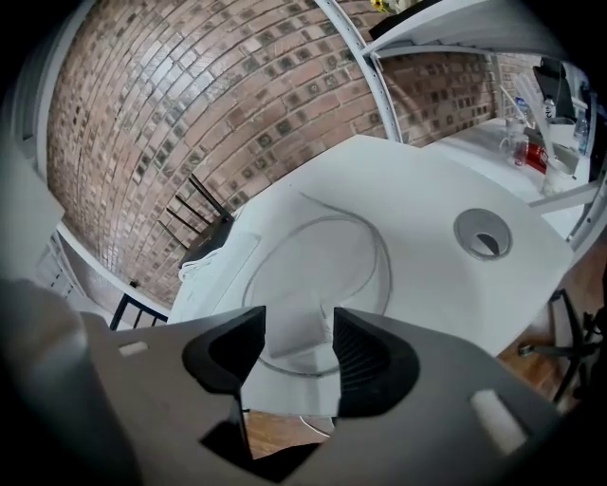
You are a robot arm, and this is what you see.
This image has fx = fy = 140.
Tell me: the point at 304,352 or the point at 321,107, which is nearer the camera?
Closer: the point at 304,352
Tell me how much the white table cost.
I can't tell the table's price from a photo.
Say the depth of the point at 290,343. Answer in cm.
Estimated at 12.7 centimetres.
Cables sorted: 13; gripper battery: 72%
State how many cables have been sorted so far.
So far, 13 cables have been sorted.
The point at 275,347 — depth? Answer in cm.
About 13.0 centimetres from the camera.
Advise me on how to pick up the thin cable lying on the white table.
Pinch it gently and lift slowly so it doesn't kink or snag.
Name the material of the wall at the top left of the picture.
Brick
